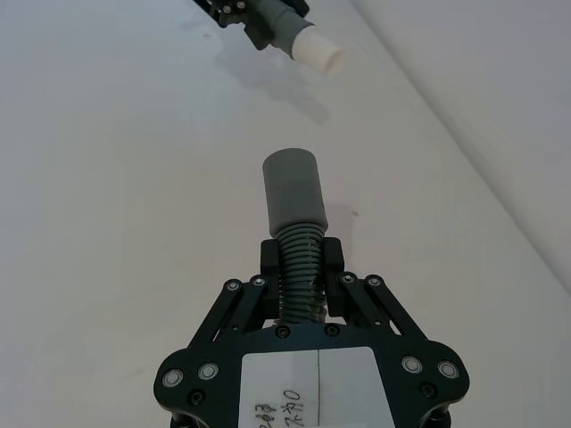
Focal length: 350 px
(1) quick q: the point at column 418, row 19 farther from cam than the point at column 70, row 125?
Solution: yes
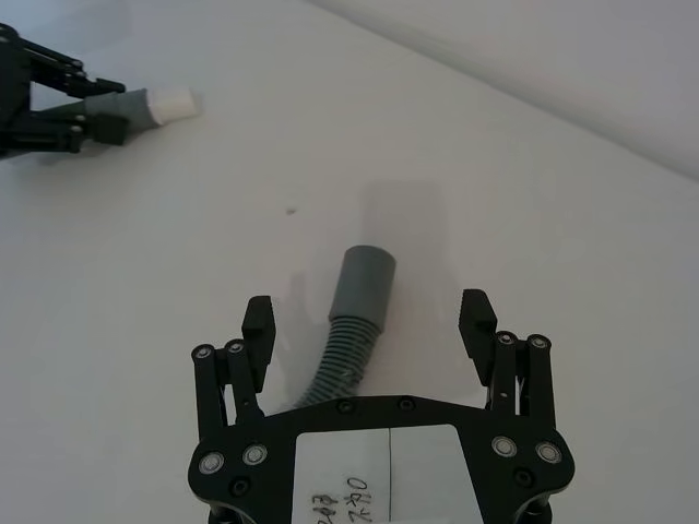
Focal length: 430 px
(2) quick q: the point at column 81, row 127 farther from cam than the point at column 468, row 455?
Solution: yes
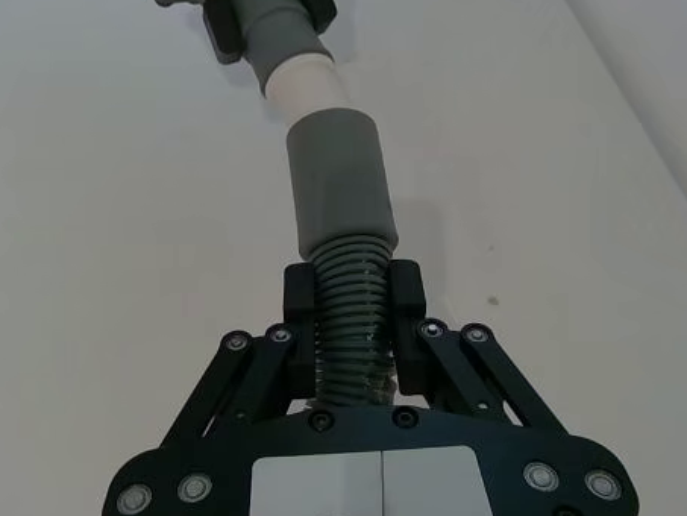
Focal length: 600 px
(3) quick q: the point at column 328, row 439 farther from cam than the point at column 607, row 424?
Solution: no
